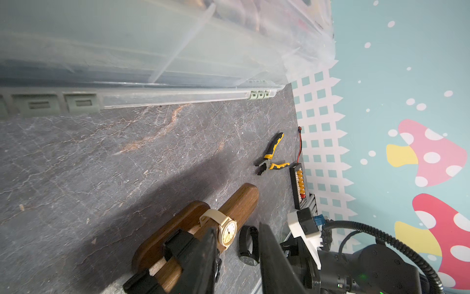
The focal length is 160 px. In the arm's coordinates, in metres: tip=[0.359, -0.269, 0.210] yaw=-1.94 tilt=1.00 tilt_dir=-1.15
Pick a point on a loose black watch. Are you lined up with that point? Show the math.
Loose black watch: at (247, 244)
Where the gripper would land if lowered straight down: (133, 200)
Gap right in the picture ≈ 0.226 m
Gap up in the picture ≈ -0.109 m
Picture right, in the arm's axes = (cos(yaw), sin(yaw)) = (cos(-1.94), sin(-1.94)) = (-0.361, -0.933)
Picture up, in the arm's axes = (-sin(yaw), cos(yaw)) = (0.933, -0.361)
Move = gap right × picture right + gap up × picture up = 0.226 × (-0.361, -0.933) + (-0.109) × (0.933, -0.361) = (-0.183, -0.172) m
New position = tip + move = (0.359, -0.269) + (-0.183, -0.172) = (0.176, -0.441) m
Length of the move = √((-0.183)² + (-0.172)²) = 0.251 m
Lined up (within 0.02 m)? 0.251 ≥ 0.02, so no
